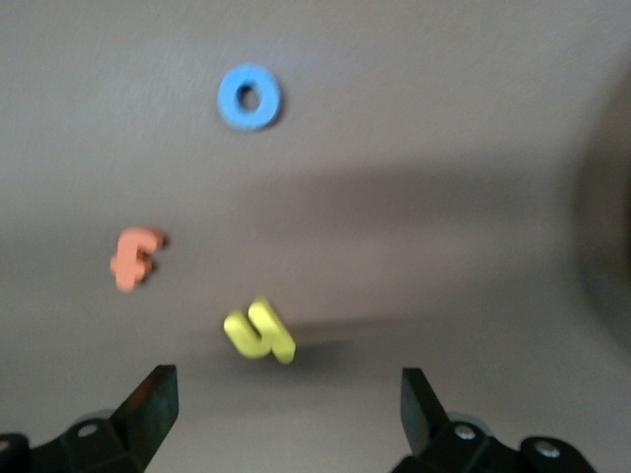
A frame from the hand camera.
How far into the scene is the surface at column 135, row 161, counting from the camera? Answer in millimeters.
174
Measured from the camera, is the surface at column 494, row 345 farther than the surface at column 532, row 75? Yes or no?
yes
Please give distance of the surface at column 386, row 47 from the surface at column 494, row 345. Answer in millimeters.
147
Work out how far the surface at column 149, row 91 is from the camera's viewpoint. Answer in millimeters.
166
